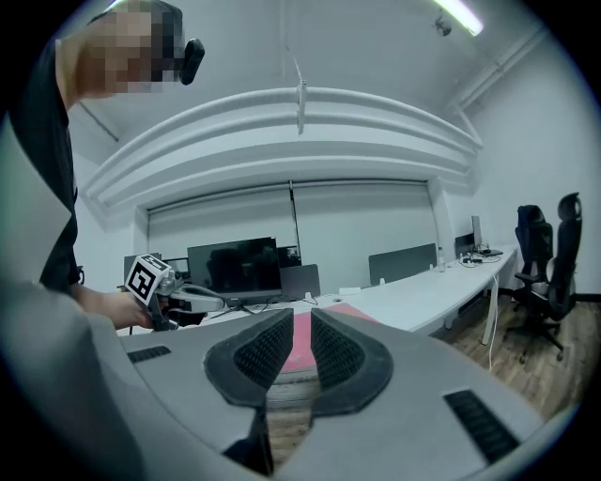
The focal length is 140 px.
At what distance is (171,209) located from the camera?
1.233 m

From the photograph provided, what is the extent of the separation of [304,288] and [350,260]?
0.565 m

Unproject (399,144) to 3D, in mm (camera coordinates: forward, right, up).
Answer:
(1123, 995, 973)

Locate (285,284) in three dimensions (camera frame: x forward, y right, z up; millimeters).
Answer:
(963, -117, -317)

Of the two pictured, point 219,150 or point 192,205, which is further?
point 192,205

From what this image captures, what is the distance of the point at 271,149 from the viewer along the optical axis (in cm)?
108.8

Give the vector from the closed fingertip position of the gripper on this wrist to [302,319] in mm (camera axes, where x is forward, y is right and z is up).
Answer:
(576, 8, -371)

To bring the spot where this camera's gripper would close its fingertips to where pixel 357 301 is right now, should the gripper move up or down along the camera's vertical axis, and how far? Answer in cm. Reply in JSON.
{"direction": "down", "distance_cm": 33.8}

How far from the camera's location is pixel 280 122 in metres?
0.835

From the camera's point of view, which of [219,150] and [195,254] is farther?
[219,150]

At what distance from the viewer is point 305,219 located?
1315 mm

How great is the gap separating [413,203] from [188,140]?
2309mm

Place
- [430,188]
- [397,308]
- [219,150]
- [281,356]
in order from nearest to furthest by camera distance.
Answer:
1. [281,356]
2. [397,308]
3. [219,150]
4. [430,188]

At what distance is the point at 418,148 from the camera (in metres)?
1.141

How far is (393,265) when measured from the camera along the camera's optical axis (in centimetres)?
103.3

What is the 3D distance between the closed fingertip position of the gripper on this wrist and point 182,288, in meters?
0.275

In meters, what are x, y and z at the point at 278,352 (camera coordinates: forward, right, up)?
(0.083, -0.017, -0.080)

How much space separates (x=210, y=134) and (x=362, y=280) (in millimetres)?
1771

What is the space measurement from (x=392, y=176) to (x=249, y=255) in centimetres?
162.6

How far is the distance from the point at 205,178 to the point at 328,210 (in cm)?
119.1

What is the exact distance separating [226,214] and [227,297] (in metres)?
0.817

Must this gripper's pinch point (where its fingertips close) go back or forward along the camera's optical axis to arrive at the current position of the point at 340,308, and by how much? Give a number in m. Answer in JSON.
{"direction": "forward", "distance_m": 0.645}

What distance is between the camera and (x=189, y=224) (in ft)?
4.060

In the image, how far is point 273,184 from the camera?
1.295 metres

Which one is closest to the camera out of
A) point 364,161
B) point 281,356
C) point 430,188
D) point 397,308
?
point 281,356

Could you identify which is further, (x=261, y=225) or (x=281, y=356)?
(x=261, y=225)

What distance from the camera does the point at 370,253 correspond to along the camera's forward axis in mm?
1310
